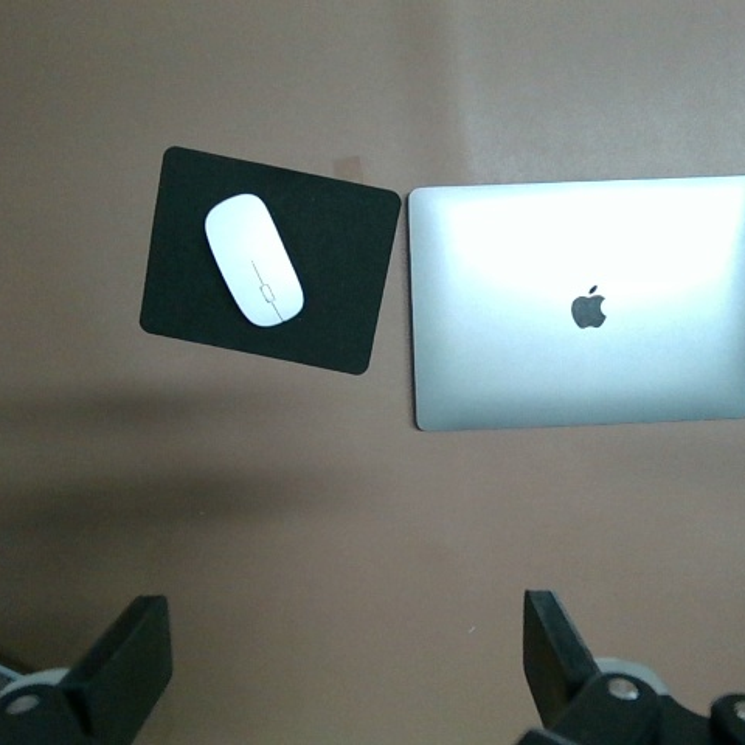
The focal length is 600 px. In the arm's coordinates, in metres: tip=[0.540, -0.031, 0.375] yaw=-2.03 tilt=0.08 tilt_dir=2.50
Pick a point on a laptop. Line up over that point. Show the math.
Laptop: at (589, 301)
Spot straight below the gripper: (383, 376)
Offset right in the image ≈ 0.180 m
Offset up in the image ≈ 0.064 m
Image right, in the arm's axes = (cos(yaw), sin(yaw)) = (cos(-2.03), sin(-2.03)) = (-0.443, -0.896)
Image up, in the arm's axes = (-sin(yaw), cos(yaw)) = (0.896, -0.443)
Move = offset right × image right + offset up × image up = 0.180 × (-0.443, -0.896) + 0.064 × (0.896, -0.443) = (-0.022, -0.190) m
New position = tip + move = (0.540, -0.031) + (-0.022, -0.190) = (0.518, -0.221) m
Distance to move = √((-0.022)² + (-0.190)²) = 0.191 m
Lined up already (within 0.02 m)? 0.191 ≥ 0.02, so no
